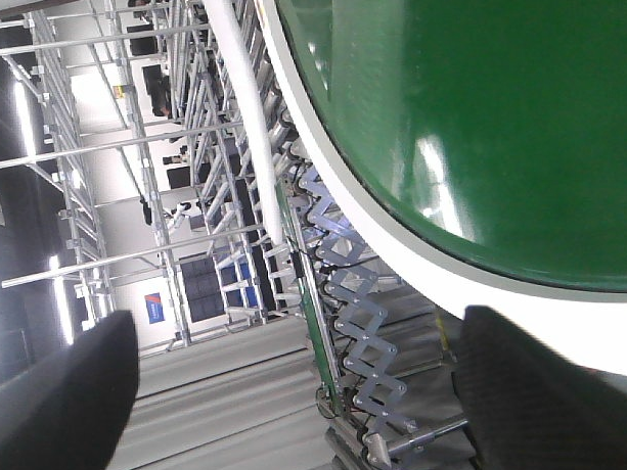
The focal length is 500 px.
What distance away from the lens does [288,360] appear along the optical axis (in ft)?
7.005

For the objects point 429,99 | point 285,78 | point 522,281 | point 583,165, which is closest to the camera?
point 583,165

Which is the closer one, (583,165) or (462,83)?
(583,165)

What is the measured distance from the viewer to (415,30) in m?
0.639

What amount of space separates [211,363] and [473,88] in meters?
1.807

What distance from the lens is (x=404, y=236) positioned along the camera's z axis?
770 millimetres

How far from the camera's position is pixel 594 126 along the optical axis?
1.367ft

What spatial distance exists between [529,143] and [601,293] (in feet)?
0.501

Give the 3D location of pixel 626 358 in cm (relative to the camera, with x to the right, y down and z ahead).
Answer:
(23.7, 9.3, 39.6)

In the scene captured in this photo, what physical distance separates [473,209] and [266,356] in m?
1.667

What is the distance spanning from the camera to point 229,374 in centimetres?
210.0

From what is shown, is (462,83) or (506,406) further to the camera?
(462,83)

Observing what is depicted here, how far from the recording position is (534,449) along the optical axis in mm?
88

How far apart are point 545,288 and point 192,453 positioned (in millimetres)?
1818

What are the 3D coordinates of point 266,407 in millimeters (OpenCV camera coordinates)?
(-191, 692, 2063)

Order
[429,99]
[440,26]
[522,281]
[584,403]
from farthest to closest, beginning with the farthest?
[429,99] > [440,26] > [522,281] > [584,403]

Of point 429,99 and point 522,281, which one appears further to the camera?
point 429,99

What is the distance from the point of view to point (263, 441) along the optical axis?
2022mm

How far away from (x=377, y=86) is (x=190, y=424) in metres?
1.678

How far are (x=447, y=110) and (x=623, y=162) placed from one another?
245 mm

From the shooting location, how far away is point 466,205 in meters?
0.624

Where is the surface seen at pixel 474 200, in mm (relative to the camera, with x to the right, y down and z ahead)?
(190, -41, 606)

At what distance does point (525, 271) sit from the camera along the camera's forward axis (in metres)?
0.542
